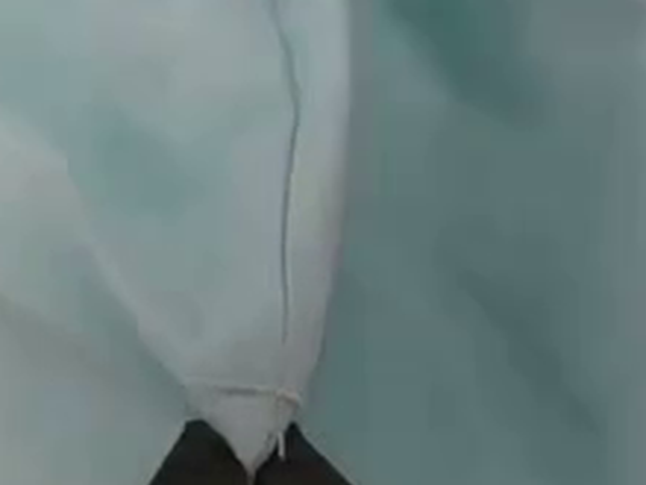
Query: I want to know how far pixel (406, 19) is from the camera.
Result: I'd estimate 7.1 in.
Query: Estimate the true distance between pixel (582, 133) and pixel (394, 286).
Result: Somewhere around 1.6 in.
Query: Pixel (371, 36) from pixel (42, 380), distance?
Result: Around 3.4 in, point to point.
